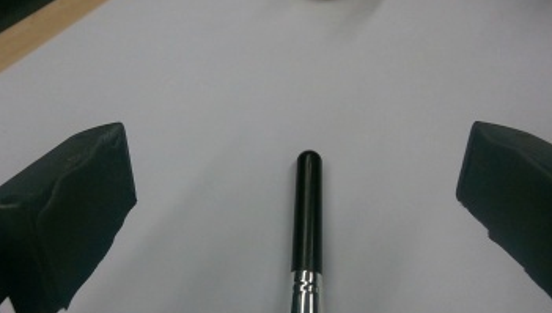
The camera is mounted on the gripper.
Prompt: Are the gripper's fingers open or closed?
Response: The gripper's fingers are open.

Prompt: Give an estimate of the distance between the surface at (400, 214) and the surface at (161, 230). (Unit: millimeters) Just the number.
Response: 148

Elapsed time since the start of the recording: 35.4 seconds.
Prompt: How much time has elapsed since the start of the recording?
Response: The elapsed time is 35.4 seconds.

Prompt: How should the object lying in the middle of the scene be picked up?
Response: It should be grasped gently but securely around its handle, as its smooth, rounded shape could roll or slip.

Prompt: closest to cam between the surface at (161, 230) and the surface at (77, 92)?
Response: surface at (161, 230)

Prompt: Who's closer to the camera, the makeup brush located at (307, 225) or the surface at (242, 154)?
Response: makeup brush located at (307, 225)

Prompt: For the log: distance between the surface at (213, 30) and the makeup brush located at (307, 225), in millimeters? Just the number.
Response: 220

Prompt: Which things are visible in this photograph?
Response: The photograph shows a slender black handle with a silver metal section, two dark gripper fingers, and a pale surface with a tan strip in the upper left corner.

